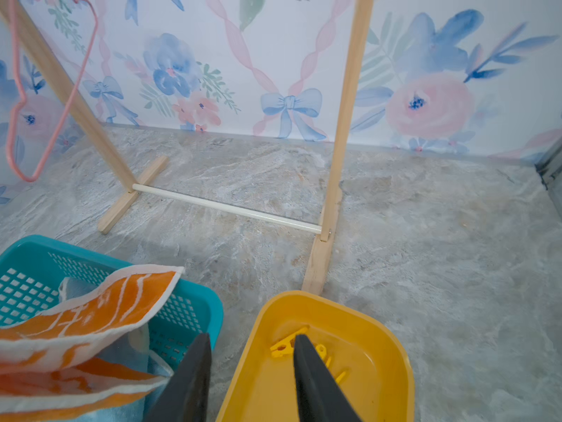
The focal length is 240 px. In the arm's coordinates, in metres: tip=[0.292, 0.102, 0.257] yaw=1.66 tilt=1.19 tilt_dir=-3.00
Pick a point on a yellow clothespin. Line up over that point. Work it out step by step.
Yellow clothespin: at (281, 349)
Spot straight below the gripper: (285, 403)
Error right in the image ~ -0.002 m
Error up in the image ~ 0.052 m
Image right, in the arm's axes = (cos(yaw), sin(yaw)) = (cos(1.66), sin(1.66)) = (-0.089, 0.996)
Image up, in the arm's axes = (-sin(yaw), cos(yaw)) = (-0.996, -0.089)
Move = error right * image right + error up * image up = -0.002 * (-0.089, 0.996) + 0.052 * (-0.996, -0.089) = (-0.052, -0.007) m
Target = tip + move = (0.292, 0.102) + (-0.052, -0.007) = (0.240, 0.095) m
Distance to move = sqrt((-0.052)**2 + (-0.007)**2) = 0.052 m
Already lined up (within 0.02 m)? 0.052 >= 0.02, so no
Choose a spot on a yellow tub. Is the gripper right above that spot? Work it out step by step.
Yellow tub: at (365, 350)
Spot straight below the gripper: (285, 403)
Error right in the image ~ 0.104 m
Error up in the image ~ 0.049 m
Image right, in the arm's axes = (cos(yaw), sin(yaw)) = (cos(1.66), sin(1.66)) = (-0.089, 0.996)
Image up, in the arm's axes = (-sin(yaw), cos(yaw)) = (-0.996, -0.089)
Move = error right * image right + error up * image up = 0.104 * (-0.089, 0.996) + 0.049 * (-0.996, -0.089) = (-0.058, 0.099) m
Target = tip + move = (0.292, 0.102) + (-0.058, 0.099) = (0.234, 0.201) m
Distance to move = sqrt((-0.058)**2 + 0.099**2) = 0.115 m
Lined up (within 0.02 m)? 0.115 >= 0.02, so no
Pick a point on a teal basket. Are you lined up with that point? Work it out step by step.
Teal basket: at (14, 289)
Spot straight below the gripper: (285, 403)
Error right in the image ~ -0.392 m
Error up in the image ~ 0.121 m
Image right, in the arm's axes = (cos(yaw), sin(yaw)) = (cos(1.66), sin(1.66)) = (-0.089, 0.996)
Image up, in the arm's axes = (-sin(yaw), cos(yaw)) = (-0.996, -0.089)
Move = error right * image right + error up * image up = -0.392 * (-0.089, 0.996) + 0.121 * (-0.996, -0.089) = (-0.086, -0.401) m
Target = tip + move = (0.292, 0.102) + (-0.086, -0.401) = (0.206, -0.299) m
Distance to move = sqrt((-0.086)**2 + (-0.401)**2) = 0.410 m
Lined up (within 0.02 m)? 0.410 >= 0.02, so no
